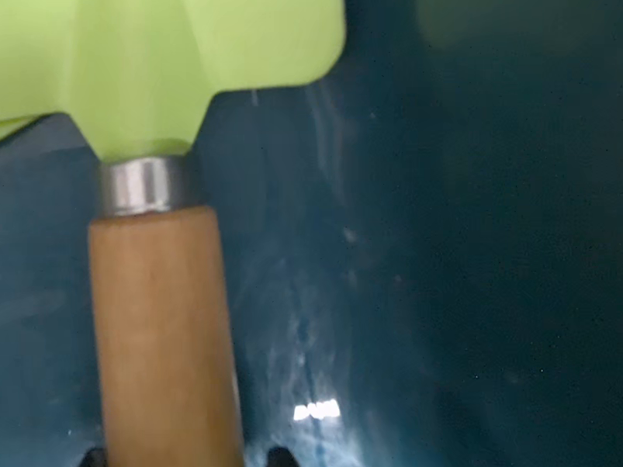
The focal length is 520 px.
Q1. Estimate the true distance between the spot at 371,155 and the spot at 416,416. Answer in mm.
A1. Around 50mm

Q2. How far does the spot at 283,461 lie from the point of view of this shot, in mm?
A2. Around 93mm

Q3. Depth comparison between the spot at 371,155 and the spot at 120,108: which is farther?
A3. The spot at 371,155

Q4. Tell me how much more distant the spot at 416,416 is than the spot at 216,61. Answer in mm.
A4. Around 35mm

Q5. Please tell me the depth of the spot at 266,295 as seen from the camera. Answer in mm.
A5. Around 108mm

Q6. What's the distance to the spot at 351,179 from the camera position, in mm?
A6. Around 103mm

